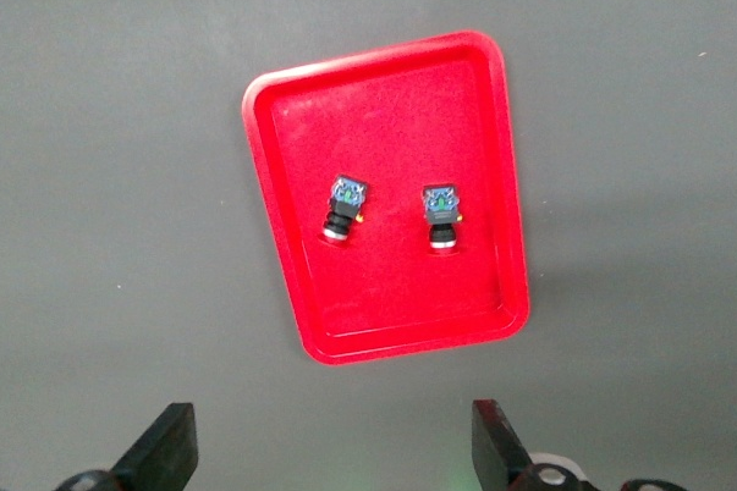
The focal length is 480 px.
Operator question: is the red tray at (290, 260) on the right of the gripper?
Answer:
No.
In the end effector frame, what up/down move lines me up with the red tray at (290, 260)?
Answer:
Up by 0.8 inches.
